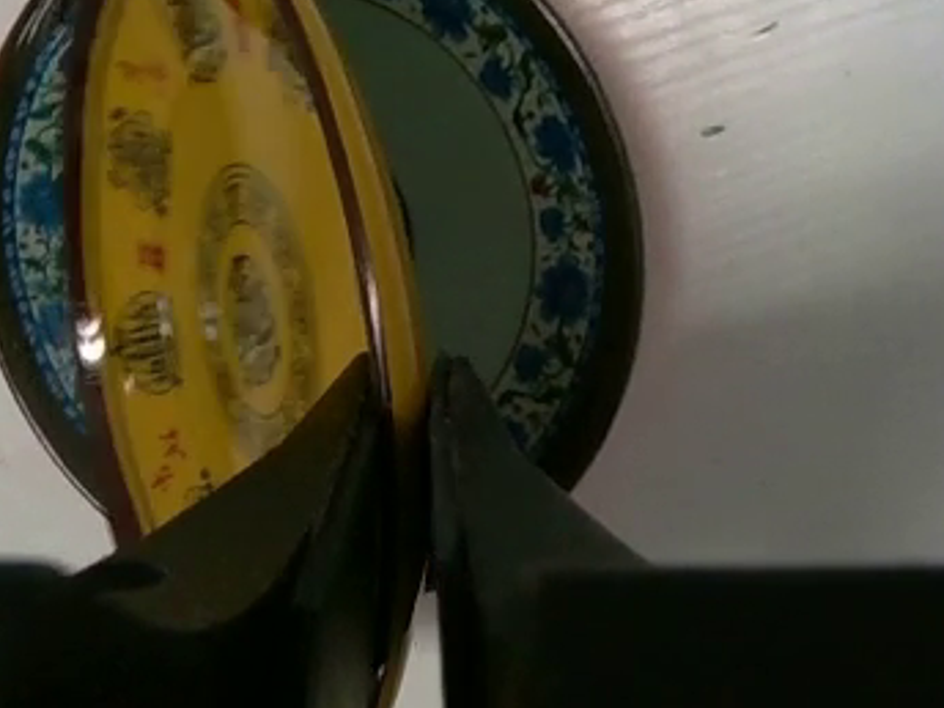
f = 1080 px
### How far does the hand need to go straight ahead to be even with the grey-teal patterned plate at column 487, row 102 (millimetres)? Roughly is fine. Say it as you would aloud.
seventy-two millimetres

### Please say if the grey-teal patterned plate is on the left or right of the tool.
right

